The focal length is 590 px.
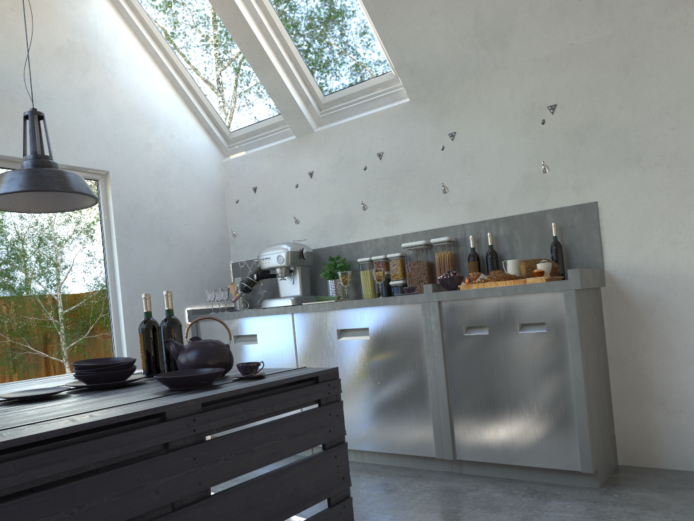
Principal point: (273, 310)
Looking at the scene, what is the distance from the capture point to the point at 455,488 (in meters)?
3.15

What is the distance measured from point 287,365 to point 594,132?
7.64 feet

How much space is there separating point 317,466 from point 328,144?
3006mm

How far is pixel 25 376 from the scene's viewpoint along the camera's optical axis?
3.74m

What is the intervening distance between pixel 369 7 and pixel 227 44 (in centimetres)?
123

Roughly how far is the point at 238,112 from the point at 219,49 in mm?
542

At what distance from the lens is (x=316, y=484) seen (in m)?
2.01

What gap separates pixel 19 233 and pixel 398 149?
2.58 meters

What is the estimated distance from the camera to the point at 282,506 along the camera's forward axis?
6.14ft

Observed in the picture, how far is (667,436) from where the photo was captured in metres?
3.16

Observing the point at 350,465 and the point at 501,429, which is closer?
the point at 501,429

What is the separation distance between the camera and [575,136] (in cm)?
336

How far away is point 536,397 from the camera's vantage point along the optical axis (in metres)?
3.06

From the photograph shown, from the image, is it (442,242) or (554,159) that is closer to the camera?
(554,159)

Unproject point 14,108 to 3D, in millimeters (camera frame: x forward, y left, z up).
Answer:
(3740, 1622, 1279)

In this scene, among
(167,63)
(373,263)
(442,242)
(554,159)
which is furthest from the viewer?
(167,63)

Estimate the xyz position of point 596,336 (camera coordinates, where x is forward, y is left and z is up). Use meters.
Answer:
(3.16, -1.72, -0.14)

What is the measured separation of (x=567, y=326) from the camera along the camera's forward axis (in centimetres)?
292

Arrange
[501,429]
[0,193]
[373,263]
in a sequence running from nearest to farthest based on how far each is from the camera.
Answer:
1. [0,193]
2. [501,429]
3. [373,263]

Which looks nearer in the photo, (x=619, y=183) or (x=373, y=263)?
(x=619, y=183)

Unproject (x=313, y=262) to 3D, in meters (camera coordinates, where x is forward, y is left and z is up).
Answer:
(4.57, -0.31, 0.38)

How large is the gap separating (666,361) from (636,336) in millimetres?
187

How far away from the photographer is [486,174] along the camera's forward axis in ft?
12.1
